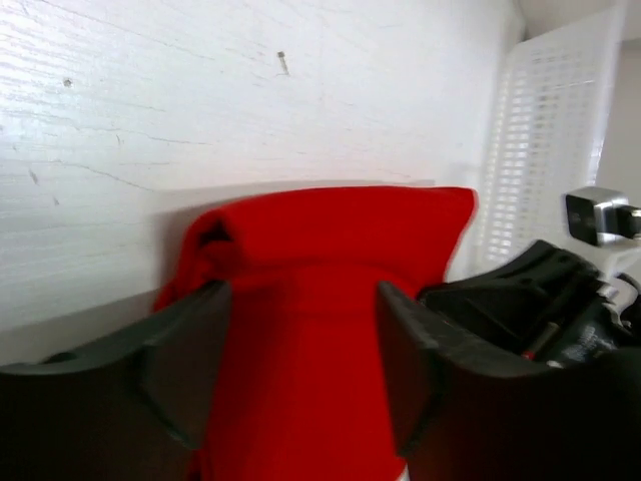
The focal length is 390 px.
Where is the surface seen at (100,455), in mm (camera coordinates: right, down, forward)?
(-38, 38, 69)

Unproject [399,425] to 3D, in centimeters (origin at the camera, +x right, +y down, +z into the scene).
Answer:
(2.5, 5.2, 11.3)

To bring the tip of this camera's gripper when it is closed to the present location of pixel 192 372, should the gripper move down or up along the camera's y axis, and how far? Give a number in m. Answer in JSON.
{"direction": "down", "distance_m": 0.021}

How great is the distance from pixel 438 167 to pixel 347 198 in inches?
6.55

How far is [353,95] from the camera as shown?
212 millimetres

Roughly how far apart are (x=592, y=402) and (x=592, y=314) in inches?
12.70

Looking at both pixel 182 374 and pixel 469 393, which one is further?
pixel 182 374

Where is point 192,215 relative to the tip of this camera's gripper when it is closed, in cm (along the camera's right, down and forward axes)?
(-3.8, -2.7, -0.7)

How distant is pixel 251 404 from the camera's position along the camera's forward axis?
0.166 metres

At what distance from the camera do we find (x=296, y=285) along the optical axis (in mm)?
182

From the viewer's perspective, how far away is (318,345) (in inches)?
7.78

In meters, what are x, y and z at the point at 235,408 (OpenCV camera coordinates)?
(-0.031, 0.067, 0.160)

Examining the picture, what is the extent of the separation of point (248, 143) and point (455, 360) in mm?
117

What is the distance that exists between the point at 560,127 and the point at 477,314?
252 mm

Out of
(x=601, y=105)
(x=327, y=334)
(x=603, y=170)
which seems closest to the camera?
(x=327, y=334)

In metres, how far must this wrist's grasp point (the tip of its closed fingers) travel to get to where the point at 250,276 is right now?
0.023

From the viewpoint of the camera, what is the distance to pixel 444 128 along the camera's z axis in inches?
13.04

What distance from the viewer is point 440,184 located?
34.4 cm

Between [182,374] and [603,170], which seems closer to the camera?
[182,374]

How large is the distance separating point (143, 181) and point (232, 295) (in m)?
0.056

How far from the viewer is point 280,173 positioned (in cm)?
17.7

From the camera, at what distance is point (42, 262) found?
105 mm

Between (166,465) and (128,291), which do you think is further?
(128,291)

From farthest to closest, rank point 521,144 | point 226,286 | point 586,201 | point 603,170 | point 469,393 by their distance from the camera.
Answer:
point 603,170, point 521,144, point 586,201, point 226,286, point 469,393

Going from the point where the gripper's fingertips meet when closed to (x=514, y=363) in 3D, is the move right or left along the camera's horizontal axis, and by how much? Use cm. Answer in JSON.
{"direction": "right", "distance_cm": 4.2}

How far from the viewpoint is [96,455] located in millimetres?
68

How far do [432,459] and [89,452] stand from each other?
0.066 metres
